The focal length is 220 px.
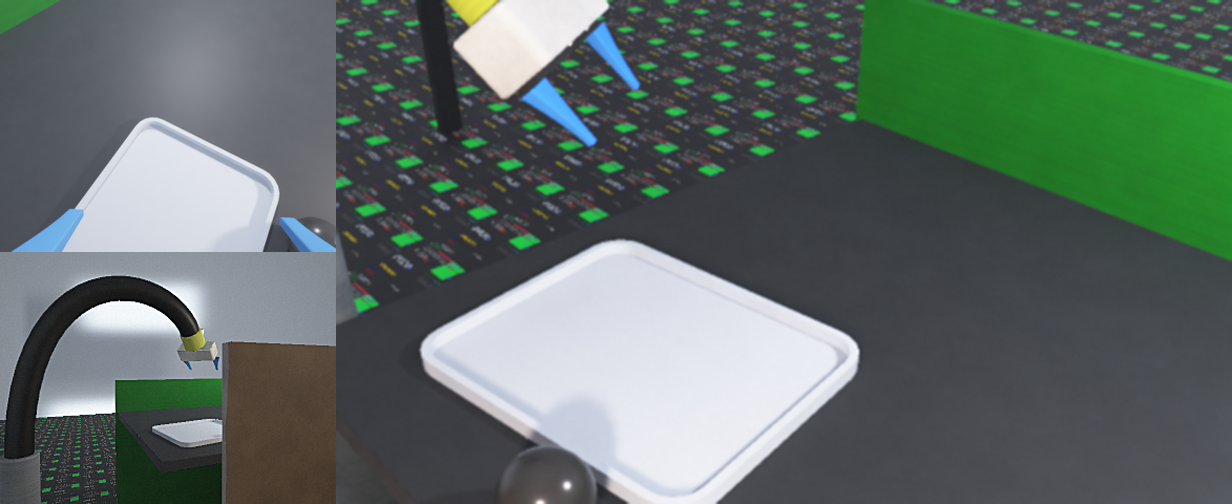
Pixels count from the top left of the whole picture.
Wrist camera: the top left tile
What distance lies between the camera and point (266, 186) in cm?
34.8

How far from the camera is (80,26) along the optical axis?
21.01 inches

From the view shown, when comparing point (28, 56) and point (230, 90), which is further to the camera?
point (28, 56)

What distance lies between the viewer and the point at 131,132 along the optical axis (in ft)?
1.296

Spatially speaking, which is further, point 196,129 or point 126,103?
point 126,103

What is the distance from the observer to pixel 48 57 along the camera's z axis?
482mm

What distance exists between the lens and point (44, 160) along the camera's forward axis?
36.7cm

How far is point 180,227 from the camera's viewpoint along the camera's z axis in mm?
317

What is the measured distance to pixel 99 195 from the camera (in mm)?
338

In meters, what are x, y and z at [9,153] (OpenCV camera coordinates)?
(-0.267, 0.047, 0.372)

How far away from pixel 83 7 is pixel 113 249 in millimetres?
567

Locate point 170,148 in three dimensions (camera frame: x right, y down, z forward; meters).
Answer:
(0.005, 0.040, 0.377)

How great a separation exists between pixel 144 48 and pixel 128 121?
0.637 feet

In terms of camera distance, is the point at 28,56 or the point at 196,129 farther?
the point at 28,56

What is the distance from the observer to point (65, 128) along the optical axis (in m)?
0.396

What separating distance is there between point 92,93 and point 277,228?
0.393m

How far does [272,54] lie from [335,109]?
0.562ft
